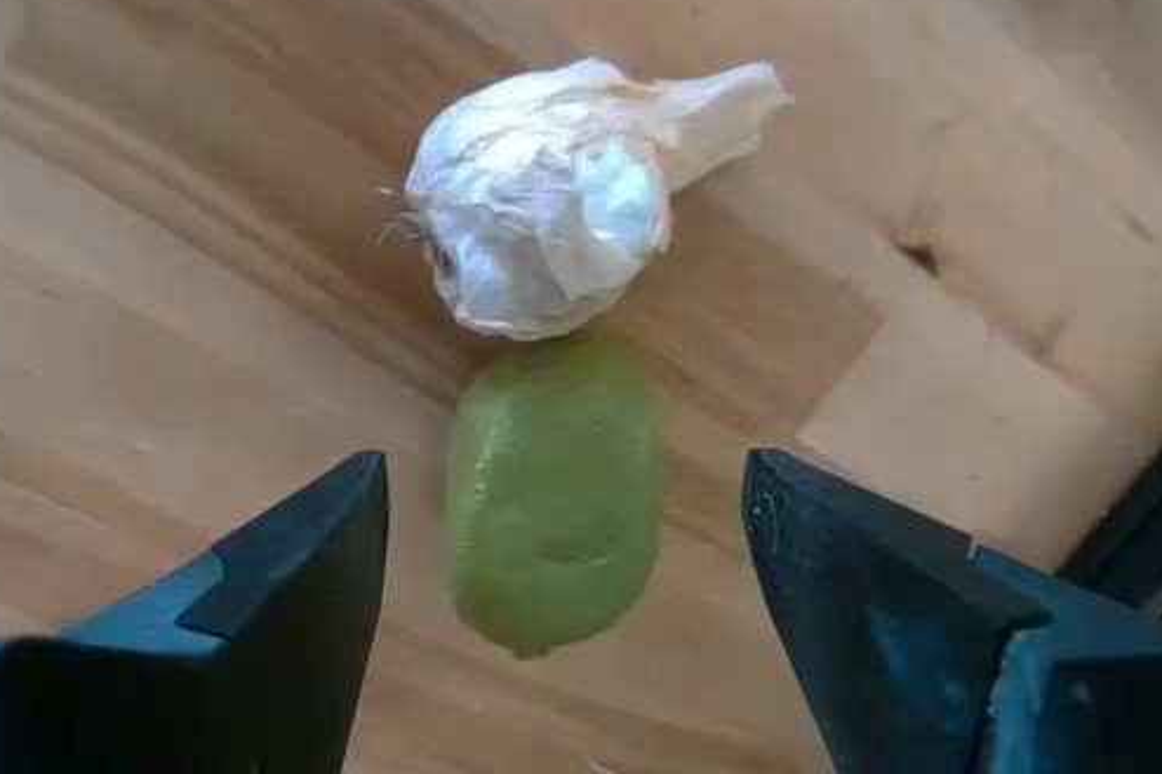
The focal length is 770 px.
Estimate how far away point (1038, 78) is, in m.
0.155
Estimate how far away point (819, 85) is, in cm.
15.0
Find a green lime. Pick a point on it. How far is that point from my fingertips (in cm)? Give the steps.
Where the fingertips would meet: pixel (582, 482), depth ≈ 10.9 cm
Green lime: pixel (553, 492), depth ≈ 12.9 cm
Forward = object depth - fingertip depth = 12.9 - 10.9 = 2.0 cm
Right of the fingertips ≈ -0.3 cm
Down from the fingertips ≈ 0.5 cm
Straight-line distance = √(forward² + right² + down²) = √(2.0² + (-0.3)² + 0.5²) = 2.1 cm
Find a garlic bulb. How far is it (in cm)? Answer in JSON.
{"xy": [553, 198], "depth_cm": 11.0}
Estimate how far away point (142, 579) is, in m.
0.162
